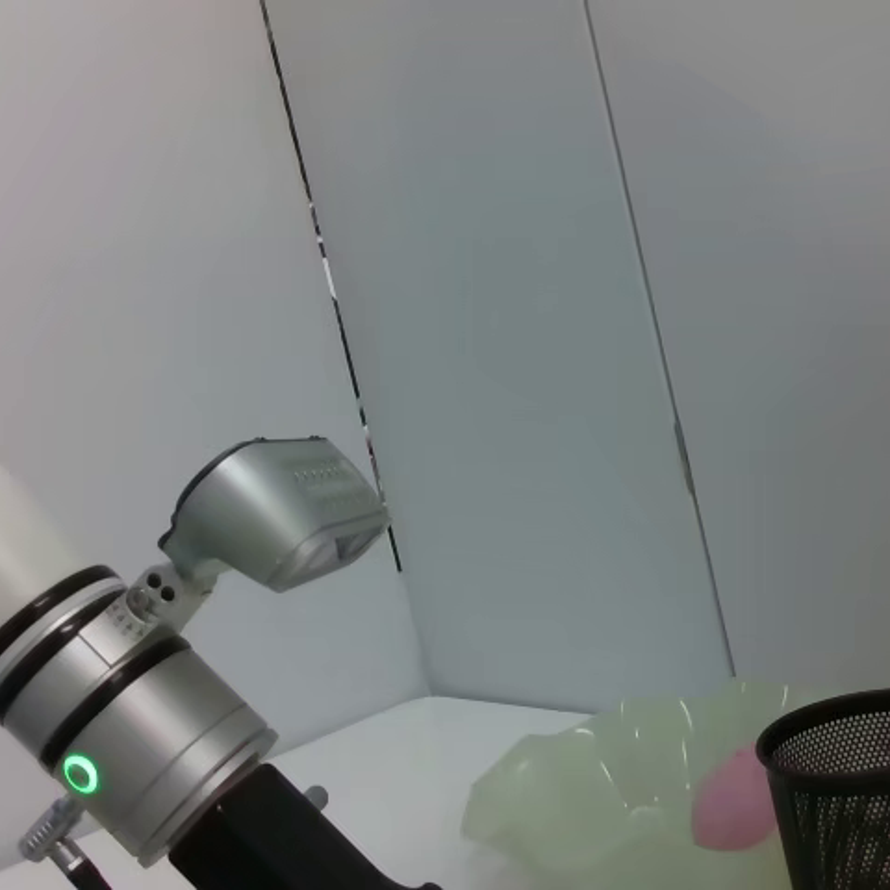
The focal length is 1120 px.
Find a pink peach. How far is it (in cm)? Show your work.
Location: (725, 807)
Edge pixels: (720, 765), (740, 850)
Size in the image = sqrt((740 - 720)^2 + (850 - 765)^2) = 87 px
True size ≈ 4.0 cm
Distance from the camera = focal length * true size / size in the image = 1120 * 4.0 / 87 = 51.5 cm
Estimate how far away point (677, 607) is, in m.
0.77
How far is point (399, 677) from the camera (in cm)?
103.1
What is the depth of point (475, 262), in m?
0.85
